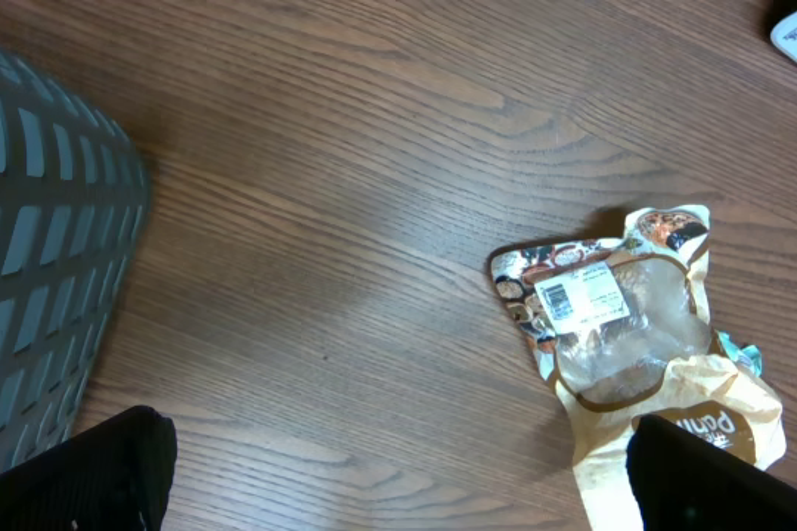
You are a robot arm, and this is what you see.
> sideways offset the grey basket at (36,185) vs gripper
4.9in to the left
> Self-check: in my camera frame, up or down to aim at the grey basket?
up
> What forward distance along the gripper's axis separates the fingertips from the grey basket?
3.4in
